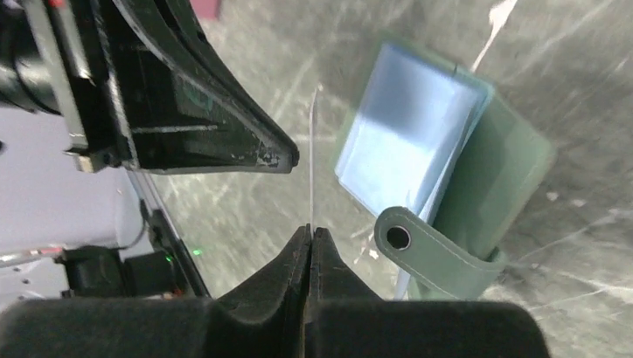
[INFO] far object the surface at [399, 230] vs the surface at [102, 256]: the surface at [102, 256]
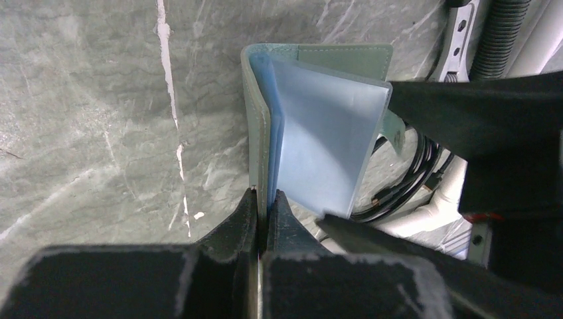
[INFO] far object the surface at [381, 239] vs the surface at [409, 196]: the surface at [409, 196]
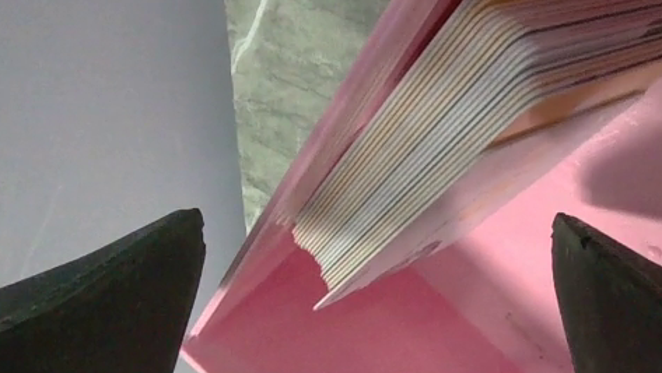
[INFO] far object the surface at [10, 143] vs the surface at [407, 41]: the surface at [10, 143]
